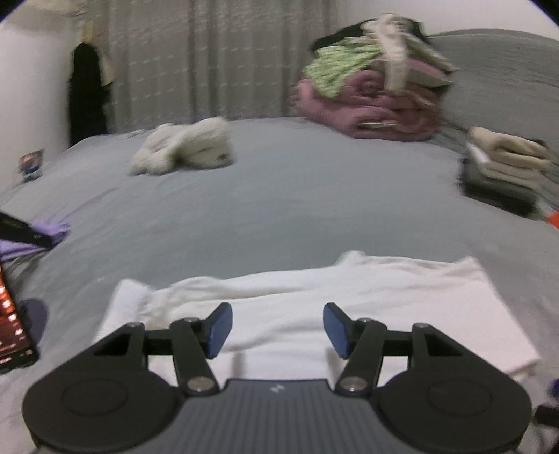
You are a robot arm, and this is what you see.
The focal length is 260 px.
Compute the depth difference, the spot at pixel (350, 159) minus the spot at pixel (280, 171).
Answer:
4.4 inches behind.
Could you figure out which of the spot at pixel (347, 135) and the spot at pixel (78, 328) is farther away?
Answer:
The spot at pixel (347, 135) is farther.
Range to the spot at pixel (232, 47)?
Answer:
Estimated at 73.6 inches.
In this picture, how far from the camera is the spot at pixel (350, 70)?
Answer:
The spot at pixel (350, 70) sits about 35.6 inches away.
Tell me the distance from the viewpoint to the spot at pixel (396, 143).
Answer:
It's roughly 35.7 inches from the lens.
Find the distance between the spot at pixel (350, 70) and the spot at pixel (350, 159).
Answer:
Best guess: 23.1 inches.
